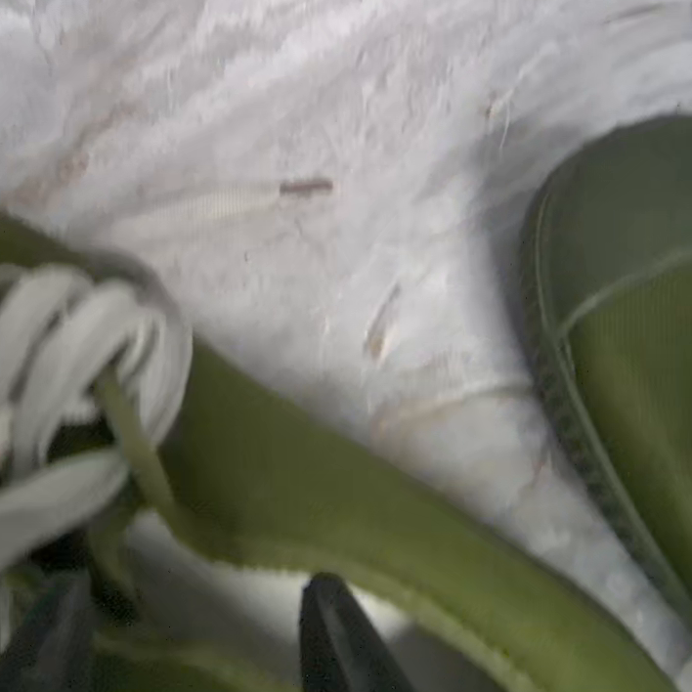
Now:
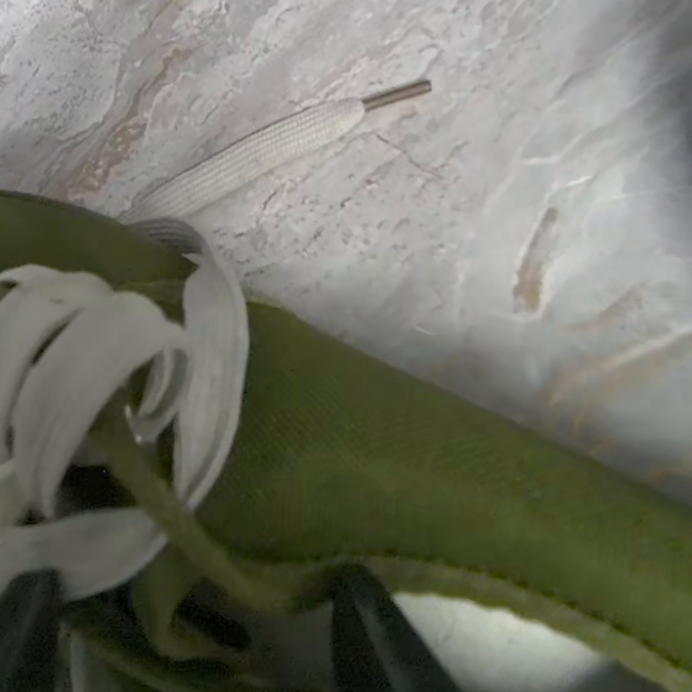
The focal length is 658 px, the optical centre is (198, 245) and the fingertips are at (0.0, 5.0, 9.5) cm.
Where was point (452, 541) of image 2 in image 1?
[320, 528]
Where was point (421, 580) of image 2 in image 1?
[297, 557]
